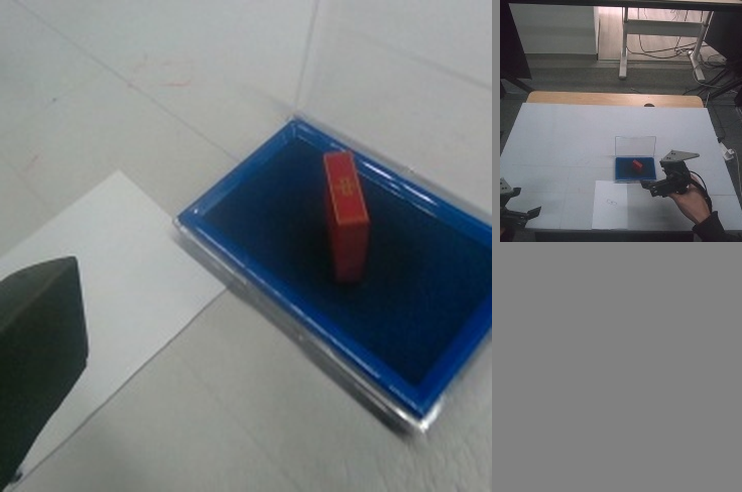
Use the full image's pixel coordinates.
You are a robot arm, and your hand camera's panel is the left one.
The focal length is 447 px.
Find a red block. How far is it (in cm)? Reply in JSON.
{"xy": [343, 216], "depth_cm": 14.6}
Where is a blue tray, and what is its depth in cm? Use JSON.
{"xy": [241, 212], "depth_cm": 20.6}
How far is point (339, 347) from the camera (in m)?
0.167
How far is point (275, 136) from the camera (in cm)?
22.7
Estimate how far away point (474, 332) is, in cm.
16.3
